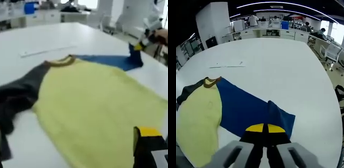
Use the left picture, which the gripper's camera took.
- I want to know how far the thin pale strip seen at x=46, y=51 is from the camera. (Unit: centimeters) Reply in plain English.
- From the viewpoint of this photo, the thin pale strip seen at x=46, y=51 is 49.5 centimeters away.
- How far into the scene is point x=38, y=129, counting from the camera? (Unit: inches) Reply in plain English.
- In this image, the depth of point x=38, y=129 is roughly 8.5 inches.
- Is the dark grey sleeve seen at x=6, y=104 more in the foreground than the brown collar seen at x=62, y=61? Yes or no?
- Yes
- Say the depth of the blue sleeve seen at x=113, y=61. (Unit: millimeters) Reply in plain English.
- Along the camera's viewing axis, the blue sleeve seen at x=113, y=61 is 499 millimeters out.
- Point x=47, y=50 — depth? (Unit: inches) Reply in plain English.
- In camera coordinates, point x=47, y=50 has a depth of 19.9 inches.
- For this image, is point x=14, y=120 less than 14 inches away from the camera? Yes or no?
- Yes
